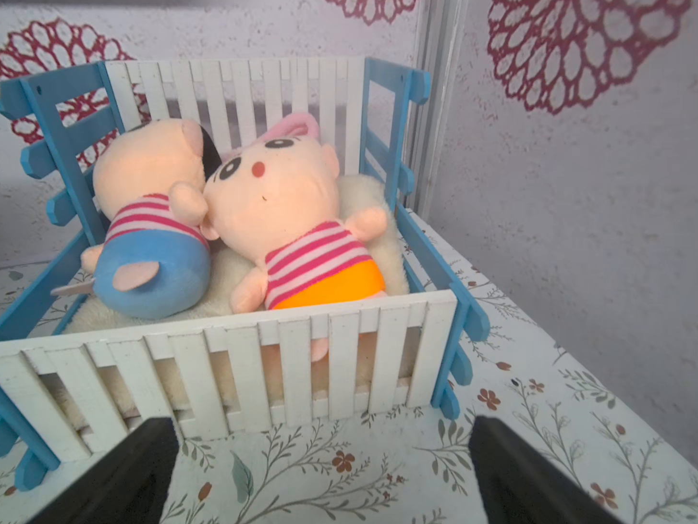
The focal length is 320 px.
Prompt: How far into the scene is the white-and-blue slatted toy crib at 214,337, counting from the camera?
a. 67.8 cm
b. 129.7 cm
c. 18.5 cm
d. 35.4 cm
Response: c.

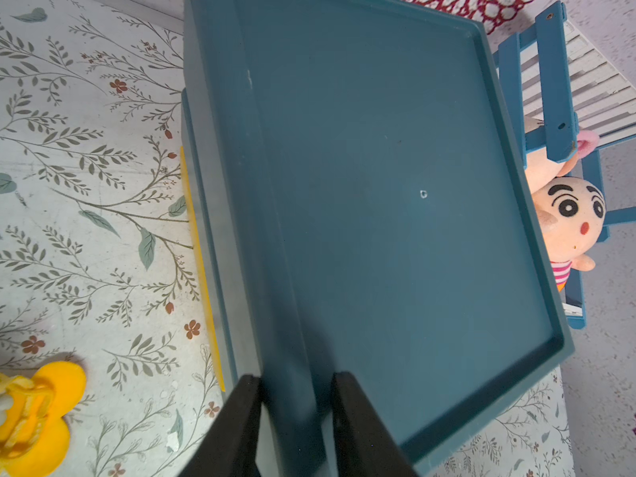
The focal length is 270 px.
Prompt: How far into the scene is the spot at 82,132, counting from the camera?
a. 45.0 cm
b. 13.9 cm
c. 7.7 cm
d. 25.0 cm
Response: d.

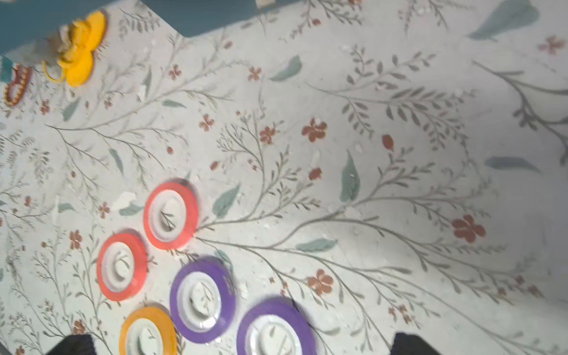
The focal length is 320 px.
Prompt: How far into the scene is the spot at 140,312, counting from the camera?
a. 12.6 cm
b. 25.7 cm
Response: b.

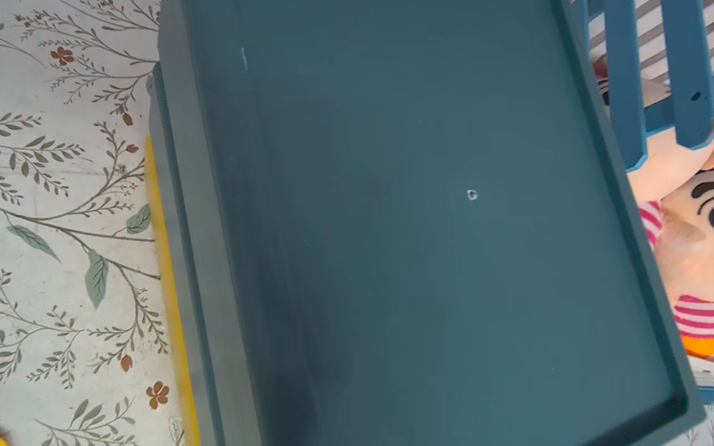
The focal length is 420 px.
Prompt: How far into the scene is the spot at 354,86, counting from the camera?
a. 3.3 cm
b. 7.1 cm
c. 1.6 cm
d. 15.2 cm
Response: d.

